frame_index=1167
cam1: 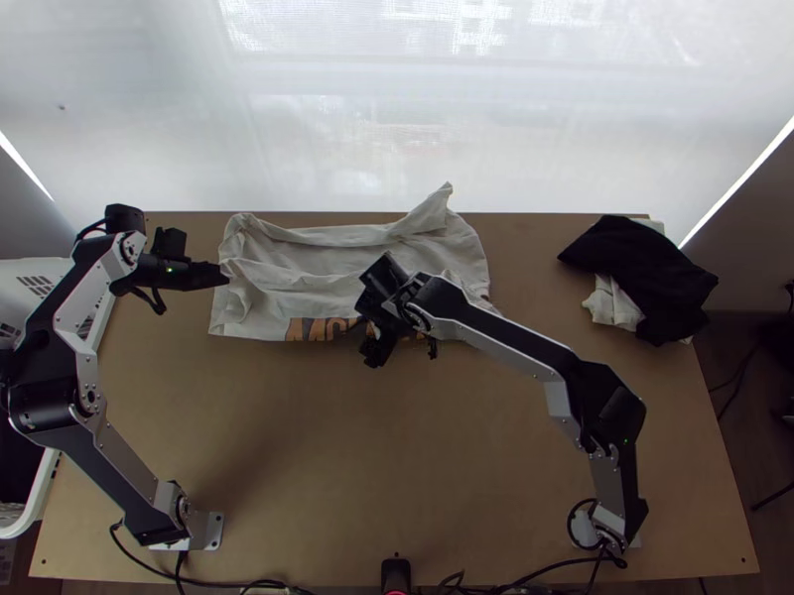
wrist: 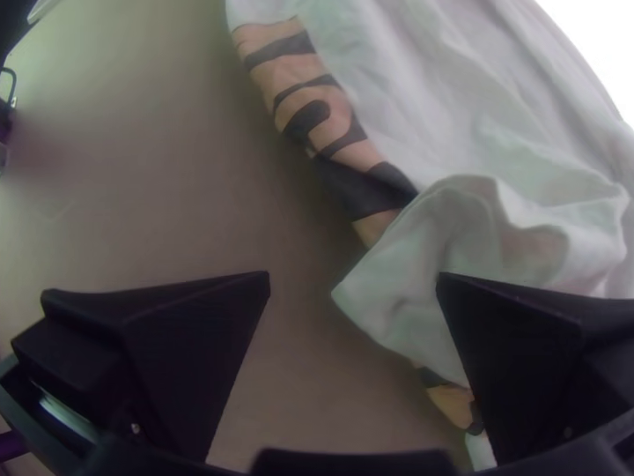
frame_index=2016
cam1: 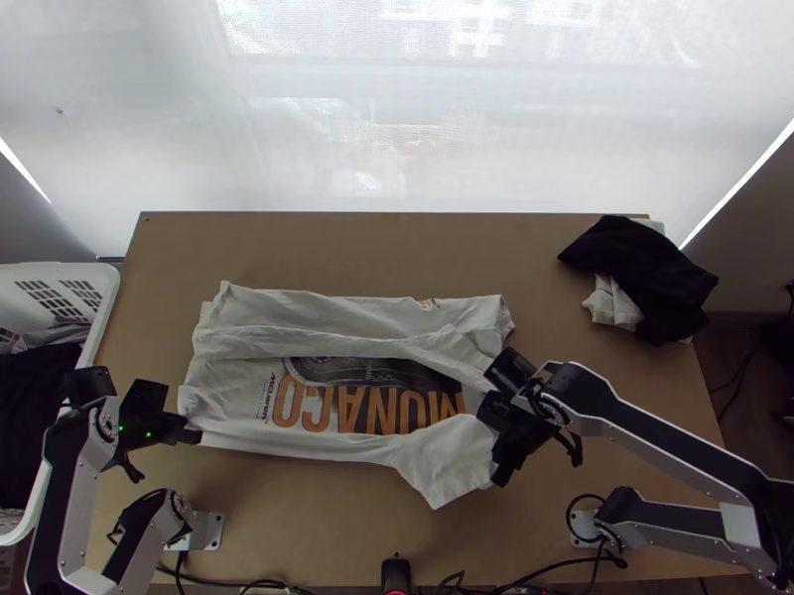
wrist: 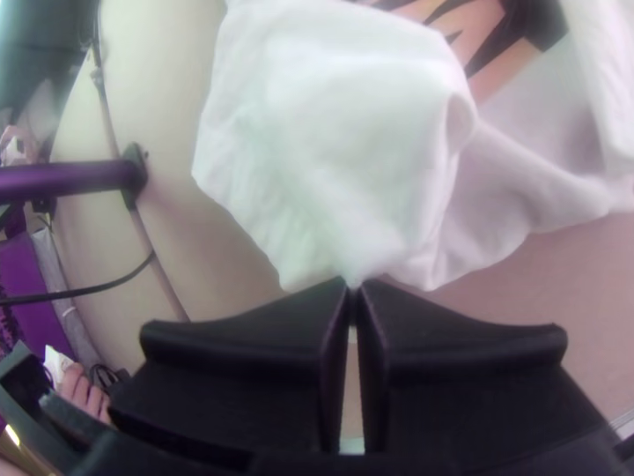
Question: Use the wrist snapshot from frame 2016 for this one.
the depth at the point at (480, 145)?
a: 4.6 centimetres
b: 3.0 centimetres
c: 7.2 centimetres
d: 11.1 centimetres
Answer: d: 11.1 centimetres

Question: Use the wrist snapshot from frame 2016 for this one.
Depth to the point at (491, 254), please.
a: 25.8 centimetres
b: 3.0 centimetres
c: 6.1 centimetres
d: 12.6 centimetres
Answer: d: 12.6 centimetres

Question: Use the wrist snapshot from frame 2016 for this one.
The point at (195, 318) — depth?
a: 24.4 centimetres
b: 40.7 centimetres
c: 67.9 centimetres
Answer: a: 24.4 centimetres

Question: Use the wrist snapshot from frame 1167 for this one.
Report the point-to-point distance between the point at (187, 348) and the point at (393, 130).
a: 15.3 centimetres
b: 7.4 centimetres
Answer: a: 15.3 centimetres

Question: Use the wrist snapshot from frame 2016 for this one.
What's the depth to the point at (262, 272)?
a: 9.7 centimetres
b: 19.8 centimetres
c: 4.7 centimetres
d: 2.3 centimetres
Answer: b: 19.8 centimetres

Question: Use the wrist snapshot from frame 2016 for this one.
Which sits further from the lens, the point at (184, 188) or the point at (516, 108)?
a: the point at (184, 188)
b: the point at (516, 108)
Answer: a: the point at (184, 188)

